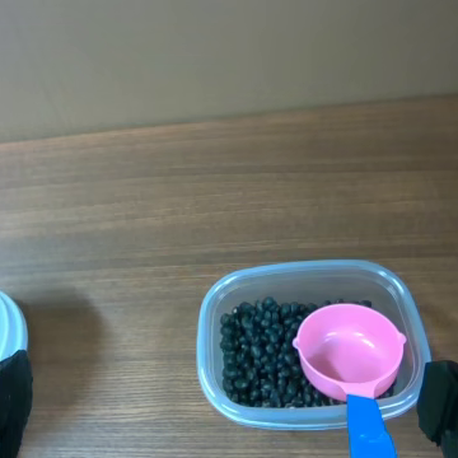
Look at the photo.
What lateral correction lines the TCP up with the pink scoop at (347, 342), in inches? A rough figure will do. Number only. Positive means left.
-4

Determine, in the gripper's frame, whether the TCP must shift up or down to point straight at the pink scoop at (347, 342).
down

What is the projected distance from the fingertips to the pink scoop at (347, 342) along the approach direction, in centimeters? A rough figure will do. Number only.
19

